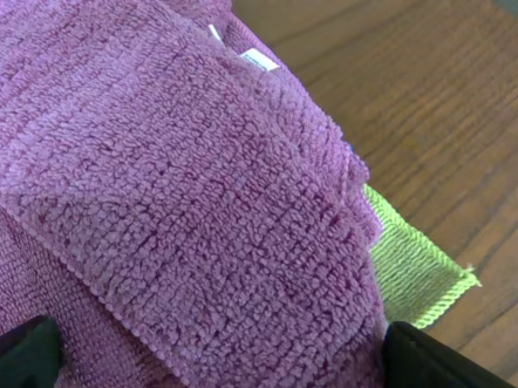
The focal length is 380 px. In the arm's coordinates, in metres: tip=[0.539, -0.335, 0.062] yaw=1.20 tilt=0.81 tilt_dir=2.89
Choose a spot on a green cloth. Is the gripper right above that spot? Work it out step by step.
Green cloth: at (423, 280)
Where the gripper would land: (217, 348)
Offset right in the image ≈ 0.074 m
Offset up in the image ≈ 0.027 m
Image right, in the arm's axes = (cos(yaw), sin(yaw)) = (cos(1.20), sin(1.20)) = (0.362, 0.932)
Image up, in the arm's axes = (-sin(yaw), cos(yaw)) = (-0.932, 0.362)
Move = offset right · image right + offset up · image up = 0.074 · (0.362, 0.932) + 0.027 · (-0.932, 0.362) = (0.002, 0.079) m
Target = tip + move = (0.539, -0.335) + (0.002, 0.079) = (0.541, -0.256) m
Distance to move = √(0.002² + 0.079²) = 0.079 m
Lined up (within 0.02 m)? 0.079 ≥ 0.02, so no
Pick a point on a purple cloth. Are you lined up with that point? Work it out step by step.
Purple cloth: at (106, 179)
Where the gripper would land: (217, 348)
Offset right in the image ≈ -0.026 m
Offset up in the image ≈ 0.039 m
Image right, in the arm's axes = (cos(yaw), sin(yaw)) = (cos(1.20), sin(1.20)) = (0.362, 0.932)
Image up, in the arm's axes = (-sin(yaw), cos(yaw)) = (-0.932, 0.362)
Move = offset right · image right + offset up · image up = -0.026 · (0.362, 0.932) + 0.039 · (-0.932, 0.362) = (-0.046, -0.010) m
Target = tip + move = (0.539, -0.335) + (-0.046, -0.010) = (0.493, -0.345) m
Distance to move = √((-0.046)² + (-0.010)²) = 0.047 m
Lined up (within 0.02 m)? 0.047 ≥ 0.02, so no
